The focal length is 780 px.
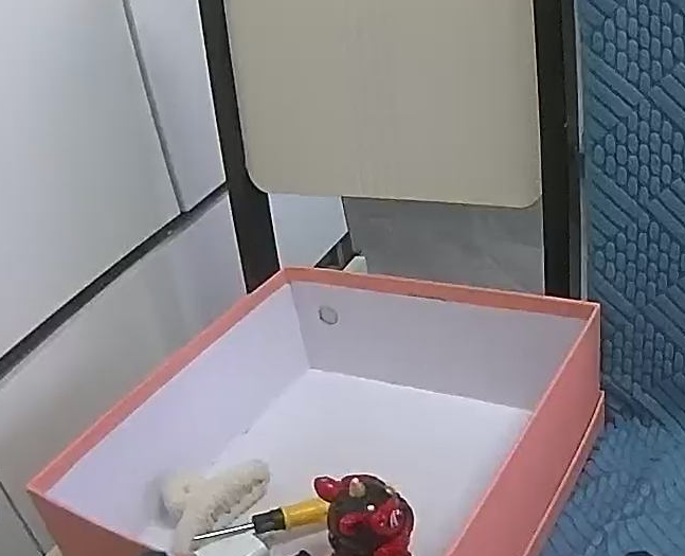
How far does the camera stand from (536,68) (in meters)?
0.597

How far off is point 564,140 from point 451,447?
0.919 ft

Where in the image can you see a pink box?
(490, 484)

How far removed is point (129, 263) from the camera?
87.3 centimetres

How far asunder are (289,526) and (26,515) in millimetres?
327

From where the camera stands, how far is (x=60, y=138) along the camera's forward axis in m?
0.769

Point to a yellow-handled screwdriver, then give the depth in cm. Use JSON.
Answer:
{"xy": [274, 521], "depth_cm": 59.4}

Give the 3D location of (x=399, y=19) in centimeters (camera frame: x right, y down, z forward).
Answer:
(4.7, -22.3, 64.2)

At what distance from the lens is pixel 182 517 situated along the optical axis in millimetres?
628

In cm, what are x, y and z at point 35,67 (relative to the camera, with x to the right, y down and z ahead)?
(-31.1, -21.9, 72.8)

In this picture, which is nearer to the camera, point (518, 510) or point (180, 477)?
point (518, 510)

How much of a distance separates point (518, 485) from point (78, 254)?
533 millimetres

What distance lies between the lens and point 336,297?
2.473 ft

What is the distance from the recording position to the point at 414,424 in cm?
70.2

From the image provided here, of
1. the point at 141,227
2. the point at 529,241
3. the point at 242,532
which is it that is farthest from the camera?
the point at 141,227

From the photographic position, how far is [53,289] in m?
0.773

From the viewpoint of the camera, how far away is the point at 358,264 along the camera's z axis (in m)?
1.266

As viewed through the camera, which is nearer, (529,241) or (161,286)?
(529,241)

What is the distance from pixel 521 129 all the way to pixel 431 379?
252 millimetres
